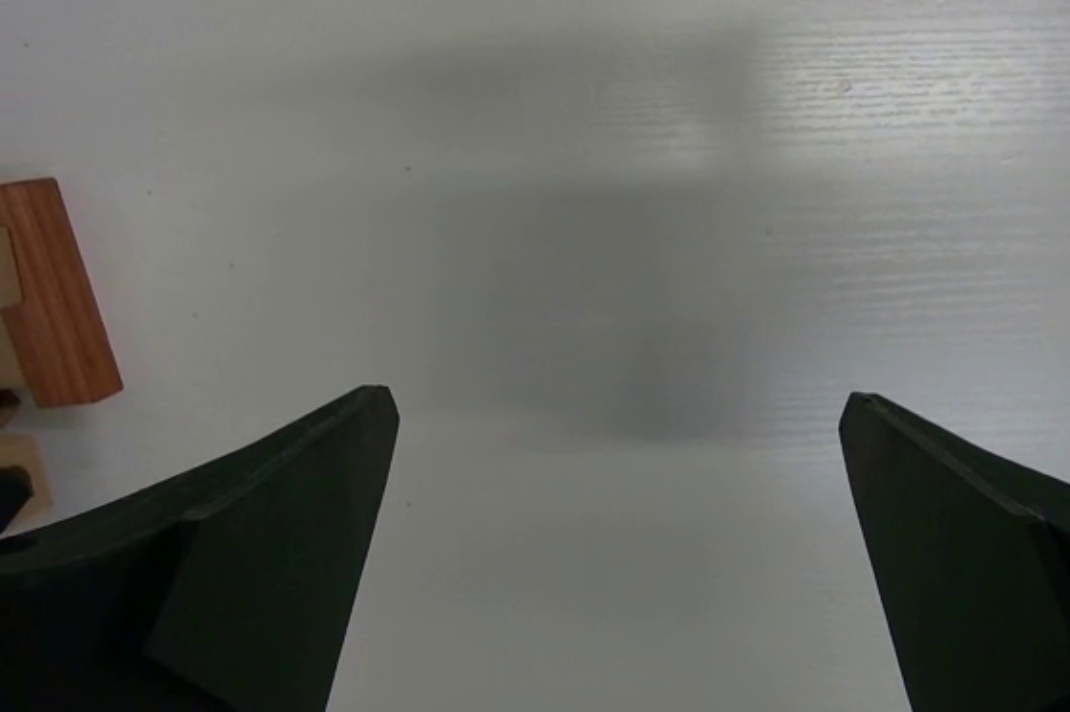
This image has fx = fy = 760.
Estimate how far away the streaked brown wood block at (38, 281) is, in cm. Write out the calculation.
Actual size: about 8.7 cm
Endpoints: (7, 183), (78, 402)
Apparent size = sqrt((78 - 7)^2 + (402 - 183)^2) = 230 px
Distance = focal length * actual size / apparent size = 760 * 8.7 / 230 = 28.7 cm
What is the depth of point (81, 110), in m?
0.28
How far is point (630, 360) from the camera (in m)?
0.28
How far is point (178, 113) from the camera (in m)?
0.27
